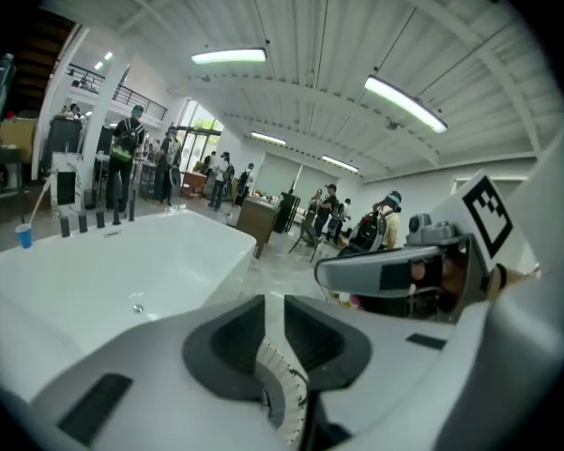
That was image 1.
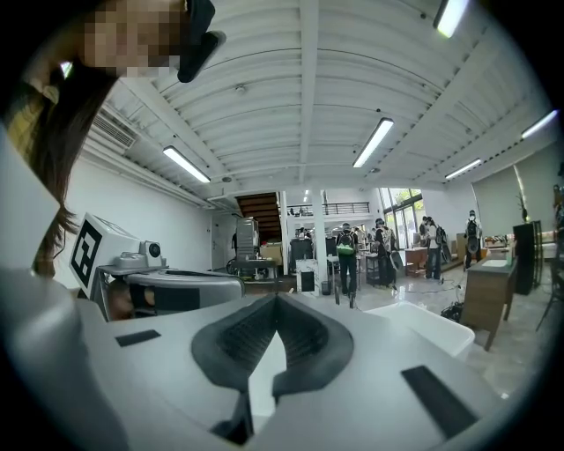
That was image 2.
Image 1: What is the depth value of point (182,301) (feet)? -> The camera is 2.5 ft from point (182,301).
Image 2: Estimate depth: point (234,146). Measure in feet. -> Maybe 6.6 ft.
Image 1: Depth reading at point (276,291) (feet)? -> About 4.6 ft.
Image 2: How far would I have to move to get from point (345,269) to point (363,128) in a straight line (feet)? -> Roughly 8.3 ft.
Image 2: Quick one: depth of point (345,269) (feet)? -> Approximately 8.1 ft.
